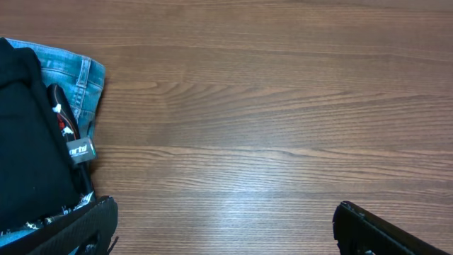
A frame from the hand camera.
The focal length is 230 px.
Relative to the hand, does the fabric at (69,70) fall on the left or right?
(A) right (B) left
(B)
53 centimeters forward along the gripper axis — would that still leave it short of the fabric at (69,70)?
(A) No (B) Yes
(A)
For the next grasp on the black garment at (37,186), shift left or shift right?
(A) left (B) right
(A)
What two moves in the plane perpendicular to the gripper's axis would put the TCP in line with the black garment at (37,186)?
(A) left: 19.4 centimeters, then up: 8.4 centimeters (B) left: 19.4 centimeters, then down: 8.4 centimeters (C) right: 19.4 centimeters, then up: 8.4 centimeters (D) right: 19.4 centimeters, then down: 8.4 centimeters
(B)
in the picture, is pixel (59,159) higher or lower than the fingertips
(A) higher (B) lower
(A)
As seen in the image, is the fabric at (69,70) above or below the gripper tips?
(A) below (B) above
(B)
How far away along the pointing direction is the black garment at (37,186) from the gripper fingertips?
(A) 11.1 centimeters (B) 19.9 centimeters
(A)
